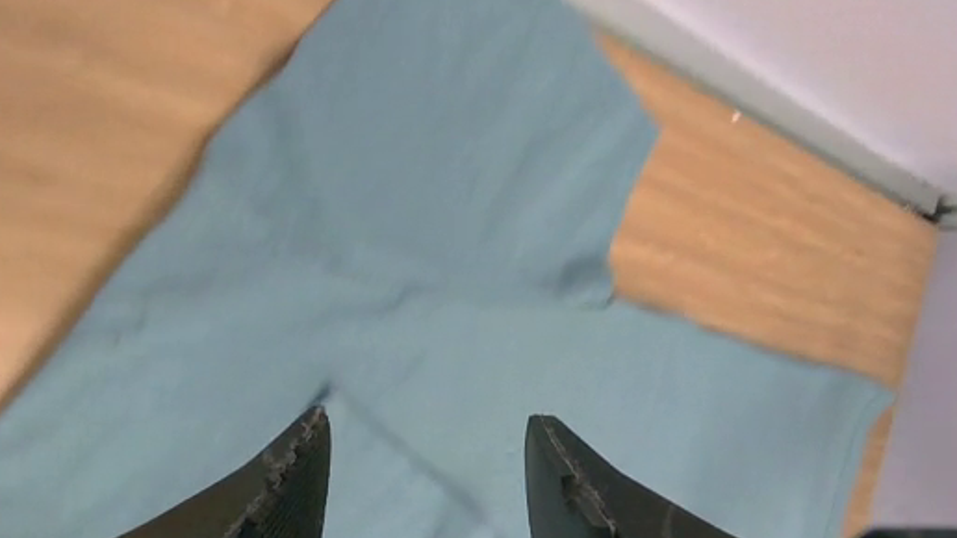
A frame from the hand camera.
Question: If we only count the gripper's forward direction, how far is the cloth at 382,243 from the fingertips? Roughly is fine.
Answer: 17 centimetres

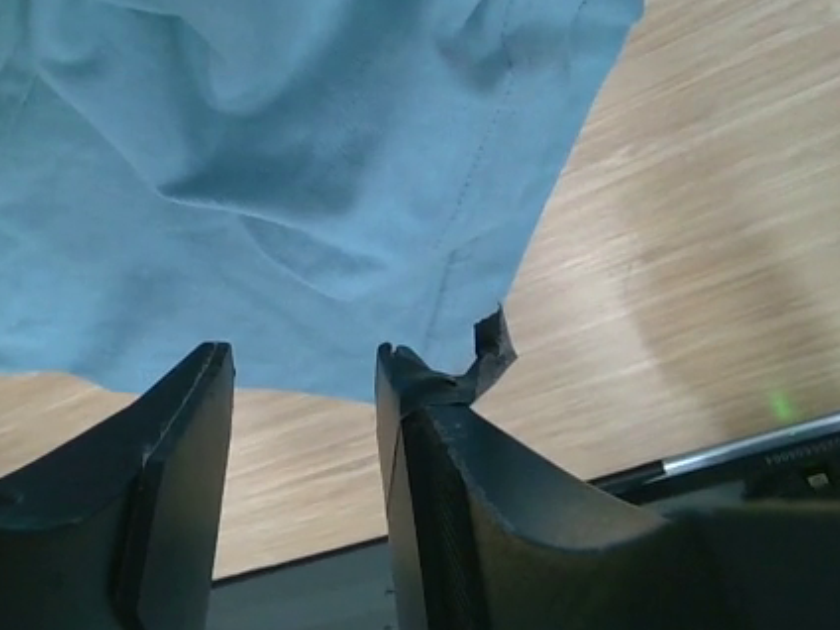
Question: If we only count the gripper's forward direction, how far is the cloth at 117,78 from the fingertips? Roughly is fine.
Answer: 8 centimetres

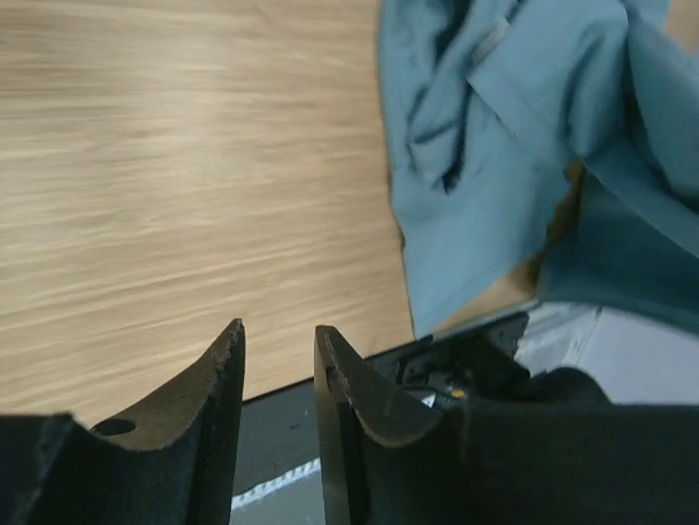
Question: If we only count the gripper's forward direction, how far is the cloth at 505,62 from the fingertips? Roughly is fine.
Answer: 25 centimetres

